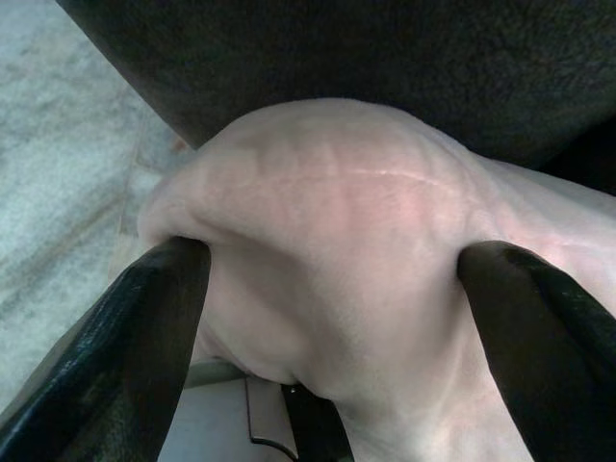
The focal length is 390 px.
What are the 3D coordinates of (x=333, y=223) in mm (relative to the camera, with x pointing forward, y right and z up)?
(81, 4, 1)

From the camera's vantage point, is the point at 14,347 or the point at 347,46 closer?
the point at 347,46

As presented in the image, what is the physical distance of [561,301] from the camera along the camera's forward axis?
0.067 metres

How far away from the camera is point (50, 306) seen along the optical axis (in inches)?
14.93

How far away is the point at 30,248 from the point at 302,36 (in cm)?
40.6

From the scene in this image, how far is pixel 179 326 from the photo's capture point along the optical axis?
80 millimetres

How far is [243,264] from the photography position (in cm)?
9.3

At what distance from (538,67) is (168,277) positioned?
0.111 meters

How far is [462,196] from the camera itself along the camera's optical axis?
92 mm

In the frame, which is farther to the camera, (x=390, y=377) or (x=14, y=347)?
(x=14, y=347)

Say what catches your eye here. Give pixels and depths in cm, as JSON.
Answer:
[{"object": "pillow", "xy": [337, 221], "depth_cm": 8.1}]

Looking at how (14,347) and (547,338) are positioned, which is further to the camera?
(14,347)

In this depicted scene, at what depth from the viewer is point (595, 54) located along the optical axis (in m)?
0.103

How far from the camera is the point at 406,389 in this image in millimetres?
99

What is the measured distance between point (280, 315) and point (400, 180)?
4.4 cm

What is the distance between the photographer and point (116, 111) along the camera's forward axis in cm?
42.7

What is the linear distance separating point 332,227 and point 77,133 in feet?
1.435

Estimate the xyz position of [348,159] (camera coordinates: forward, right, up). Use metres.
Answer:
(0.081, 0.008, 0.014)
